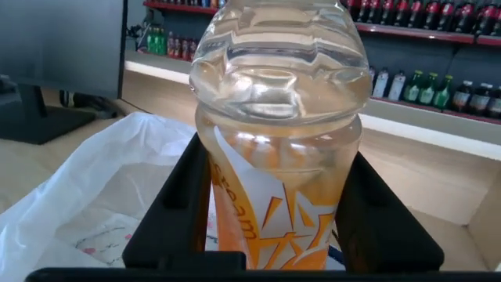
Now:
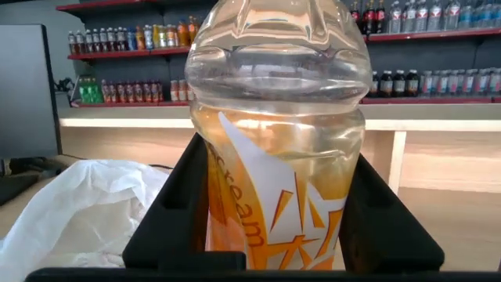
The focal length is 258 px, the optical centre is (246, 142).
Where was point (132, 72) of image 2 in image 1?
[200, 29]
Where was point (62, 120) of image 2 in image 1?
[127, 63]
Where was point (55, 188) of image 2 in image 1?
[107, 137]
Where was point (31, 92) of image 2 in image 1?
[104, 26]
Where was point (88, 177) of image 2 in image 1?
[142, 132]
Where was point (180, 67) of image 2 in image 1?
hidden
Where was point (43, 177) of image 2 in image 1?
[100, 117]
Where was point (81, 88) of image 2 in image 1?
[149, 36]
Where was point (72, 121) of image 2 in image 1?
[135, 66]
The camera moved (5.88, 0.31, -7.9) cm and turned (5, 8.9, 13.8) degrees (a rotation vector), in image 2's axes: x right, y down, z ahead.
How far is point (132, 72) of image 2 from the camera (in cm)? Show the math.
Match in image 1: (200, 29)
Lens distortion: small
Corrected for the turn = (200, 29) rotated by (-5, -8.9, -13.8) degrees = (136, 69)
Shift in x = 136 − 132 = 4 px, too small to triangulate
Estimated depth ≈ 195.7 cm
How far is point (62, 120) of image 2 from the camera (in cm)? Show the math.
Match in image 1: (127, 63)
Lens distortion: small
Corrected for the turn = (127, 63) rotated by (-5, -8.9, -13.8) degrees = (63, 118)
Shift in y = 118 − 120 = -2 px, too small to triangulate
Estimated depth ≈ 56.8 cm
